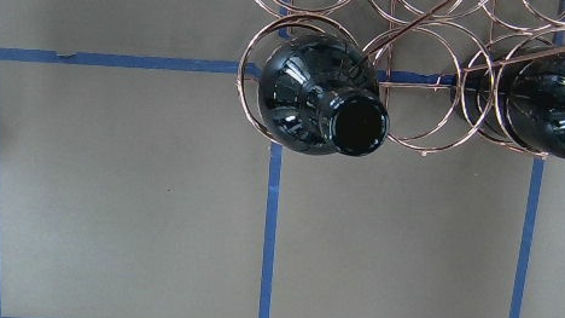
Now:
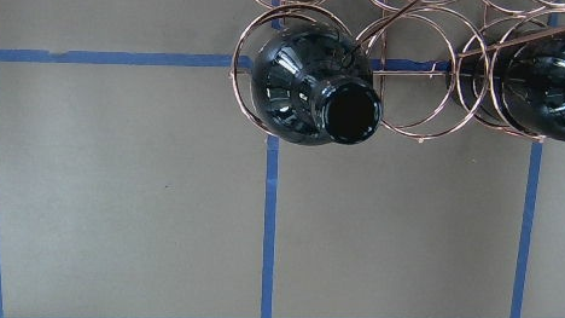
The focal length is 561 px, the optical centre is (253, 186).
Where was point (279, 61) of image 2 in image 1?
[287, 70]
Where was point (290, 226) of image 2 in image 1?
[290, 234]
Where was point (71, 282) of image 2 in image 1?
[70, 282]
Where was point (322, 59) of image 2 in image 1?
[330, 70]
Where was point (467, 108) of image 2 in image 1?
[471, 122]
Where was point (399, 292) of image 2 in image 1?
[397, 303]
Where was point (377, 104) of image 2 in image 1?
[384, 117]
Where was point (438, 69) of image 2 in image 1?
[443, 83]
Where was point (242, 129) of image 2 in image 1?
[245, 136]
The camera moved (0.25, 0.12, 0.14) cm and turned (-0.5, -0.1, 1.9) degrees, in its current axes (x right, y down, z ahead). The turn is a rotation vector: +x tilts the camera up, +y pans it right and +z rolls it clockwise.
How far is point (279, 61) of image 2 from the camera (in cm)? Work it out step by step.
Match in image 1: (287, 70)
Lens distortion: small
Without the rotation = (287, 70) rotated by (0.5, 0.1, -1.9) degrees = (284, 64)
Parallax in x = 284 − 279 = 5 px, too small to triangulate
Depth ≈ 30.1 cm
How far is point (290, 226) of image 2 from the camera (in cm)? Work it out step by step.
Match in image 1: (290, 234)
Lens distortion: small
Without the rotation = (290, 234) rotated by (0.5, 0.1, -1.9) degrees = (292, 228)
Parallax in x = 292 − 290 = 2 px, too small to triangulate
Depth ≈ 49.9 cm
